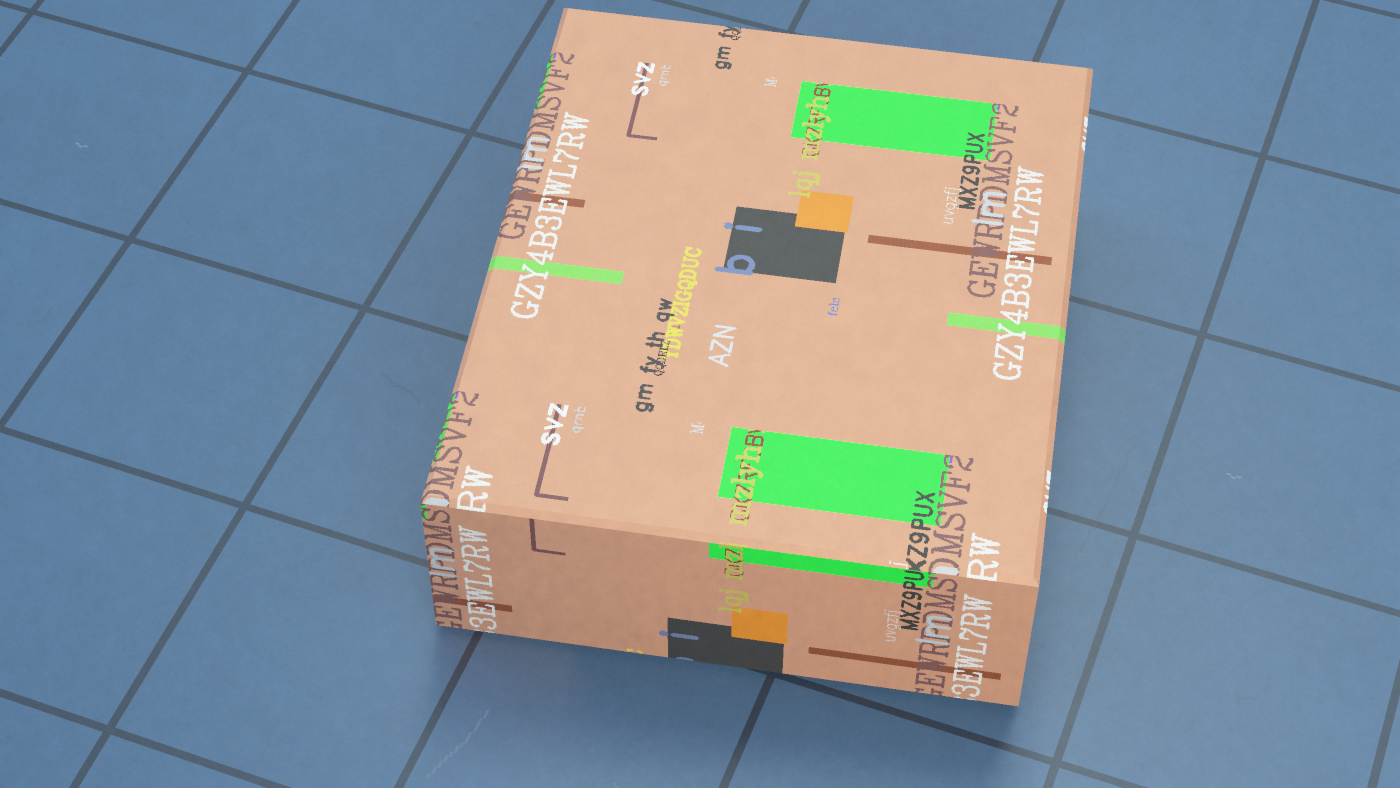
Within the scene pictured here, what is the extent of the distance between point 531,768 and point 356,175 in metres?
0.104

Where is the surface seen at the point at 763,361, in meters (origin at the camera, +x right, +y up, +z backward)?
(0.008, 0.004, -0.332)

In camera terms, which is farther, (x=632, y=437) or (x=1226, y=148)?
(x=1226, y=148)

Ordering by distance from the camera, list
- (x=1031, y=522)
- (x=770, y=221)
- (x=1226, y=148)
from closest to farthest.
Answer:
1. (x=1031, y=522)
2. (x=770, y=221)
3. (x=1226, y=148)

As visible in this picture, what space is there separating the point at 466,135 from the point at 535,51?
0.066 feet

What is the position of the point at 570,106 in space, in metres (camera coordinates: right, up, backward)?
(-0.017, 0.039, -0.360)

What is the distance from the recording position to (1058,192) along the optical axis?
0.350 metres

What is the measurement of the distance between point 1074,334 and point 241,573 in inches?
4.64

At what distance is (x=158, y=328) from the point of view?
371mm

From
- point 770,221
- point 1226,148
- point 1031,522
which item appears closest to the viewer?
point 1031,522

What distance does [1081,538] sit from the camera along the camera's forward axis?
349 mm

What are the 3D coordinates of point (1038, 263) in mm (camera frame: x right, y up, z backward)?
(43, 17, -343)

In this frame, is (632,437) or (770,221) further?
(770,221)

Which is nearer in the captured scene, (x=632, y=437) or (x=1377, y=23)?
(x=632, y=437)

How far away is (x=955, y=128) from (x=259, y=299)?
0.099 m

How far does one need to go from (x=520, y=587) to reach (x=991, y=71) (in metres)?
0.098

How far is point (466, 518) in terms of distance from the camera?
1.049 feet

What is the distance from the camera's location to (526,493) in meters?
0.319

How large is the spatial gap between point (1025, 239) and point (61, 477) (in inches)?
5.13

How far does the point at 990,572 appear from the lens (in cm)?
31.2

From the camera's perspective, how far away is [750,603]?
0.324 m

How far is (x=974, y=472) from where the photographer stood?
321mm

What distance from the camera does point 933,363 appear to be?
1.089 ft
